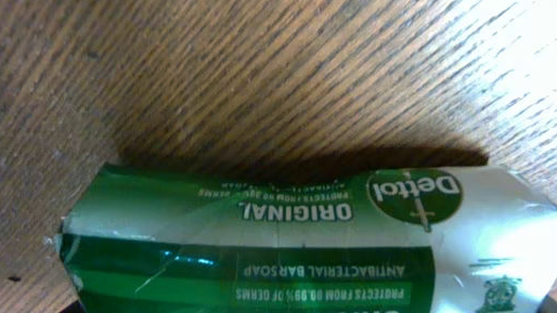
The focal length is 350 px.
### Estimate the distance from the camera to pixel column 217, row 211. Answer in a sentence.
As far as I can tell, pixel column 217, row 211 is 2.6 inches from the camera.

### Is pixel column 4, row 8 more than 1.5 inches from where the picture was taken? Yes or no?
Yes

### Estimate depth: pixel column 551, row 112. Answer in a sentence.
Pixel column 551, row 112 sits 2.8 inches from the camera.

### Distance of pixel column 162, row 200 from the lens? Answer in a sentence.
Along the camera's viewing axis, pixel column 162, row 200 is 2.6 inches out.

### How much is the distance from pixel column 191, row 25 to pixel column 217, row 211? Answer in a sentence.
Pixel column 191, row 25 and pixel column 217, row 211 sit about 1.4 inches from each other.

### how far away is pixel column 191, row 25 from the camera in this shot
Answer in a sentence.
The depth of pixel column 191, row 25 is 2.5 inches.

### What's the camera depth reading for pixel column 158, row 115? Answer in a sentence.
The z-distance from the camera to pixel column 158, row 115 is 2.9 inches.

